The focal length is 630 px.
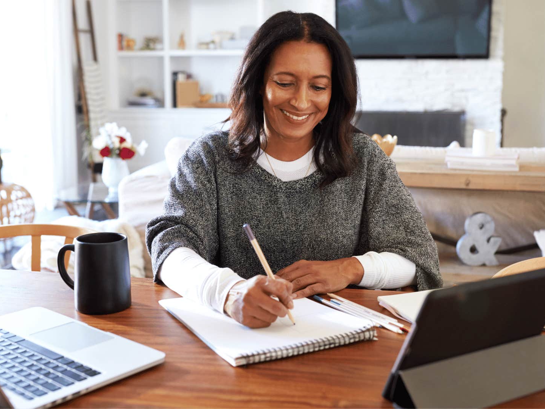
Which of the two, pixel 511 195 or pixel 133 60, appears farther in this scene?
pixel 133 60

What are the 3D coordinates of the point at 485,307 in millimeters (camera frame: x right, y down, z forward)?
(206, 100, 612)

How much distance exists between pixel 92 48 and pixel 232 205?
4944mm

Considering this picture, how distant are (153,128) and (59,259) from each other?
5.01 meters

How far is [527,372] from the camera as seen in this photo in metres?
0.68

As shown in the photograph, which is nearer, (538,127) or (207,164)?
(207,164)

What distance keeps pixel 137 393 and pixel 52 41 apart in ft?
15.7

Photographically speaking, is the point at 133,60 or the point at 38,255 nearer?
the point at 38,255

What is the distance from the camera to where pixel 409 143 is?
5.33 metres

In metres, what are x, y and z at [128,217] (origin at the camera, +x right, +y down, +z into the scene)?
(-0.62, 0.06, 2.69)

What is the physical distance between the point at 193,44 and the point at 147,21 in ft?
1.62

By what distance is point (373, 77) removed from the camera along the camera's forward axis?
216 inches

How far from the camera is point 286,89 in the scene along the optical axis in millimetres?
1207

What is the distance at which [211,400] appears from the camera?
648 millimetres

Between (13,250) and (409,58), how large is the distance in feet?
11.6

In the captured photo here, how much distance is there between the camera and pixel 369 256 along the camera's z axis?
1138mm

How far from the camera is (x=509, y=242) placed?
8.81 ft

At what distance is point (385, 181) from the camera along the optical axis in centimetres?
126

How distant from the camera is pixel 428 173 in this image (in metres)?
2.46

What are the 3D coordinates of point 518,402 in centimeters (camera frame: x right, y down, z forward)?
(26, 20, 65)

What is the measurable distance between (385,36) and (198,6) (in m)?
1.79

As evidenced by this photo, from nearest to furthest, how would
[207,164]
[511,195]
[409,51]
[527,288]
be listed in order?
[527,288] < [207,164] < [511,195] < [409,51]

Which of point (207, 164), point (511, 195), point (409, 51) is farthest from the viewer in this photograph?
point (409, 51)
